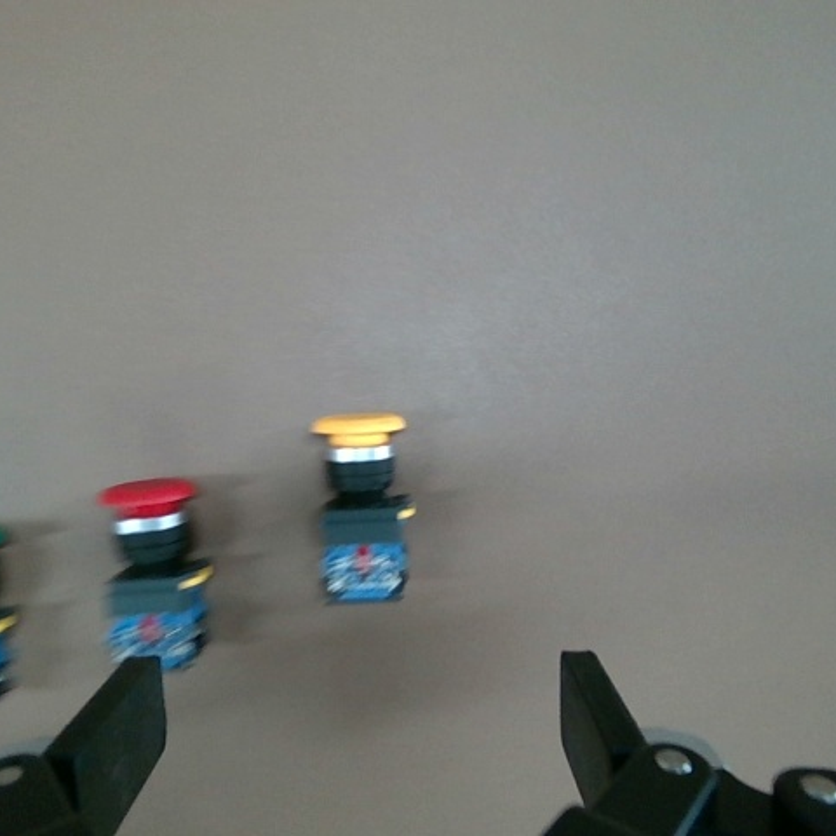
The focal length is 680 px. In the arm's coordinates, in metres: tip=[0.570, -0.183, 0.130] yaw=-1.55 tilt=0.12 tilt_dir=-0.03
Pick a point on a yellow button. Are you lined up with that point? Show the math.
Yellow button: pixel (363, 516)
Where the gripper would land: (377, 561)
Gap right in the picture ≈ -0.006 m
Gap up in the picture ≈ 0.020 m
Picture right, in the arm's axes = (cos(yaw), sin(yaw)) = (cos(-1.55), sin(-1.55)) = (0.021, -1.000)
Picture up, in the arm's axes = (-sin(yaw), cos(yaw)) = (1.000, 0.021)
Move = gap right * picture right + gap up * picture up = -0.006 * (0.021, -1.000) + 0.020 * (1.000, 0.021) = (0.020, 0.006) m
Goal = tip + move = (0.570, -0.183) + (0.020, 0.006) = (0.590, -0.177) m
Length of the move = sqrt(0.020^2 + 0.006^2) = 0.021 m
Lined up (within 0.02 m)? 0.021 >= 0.02, so no
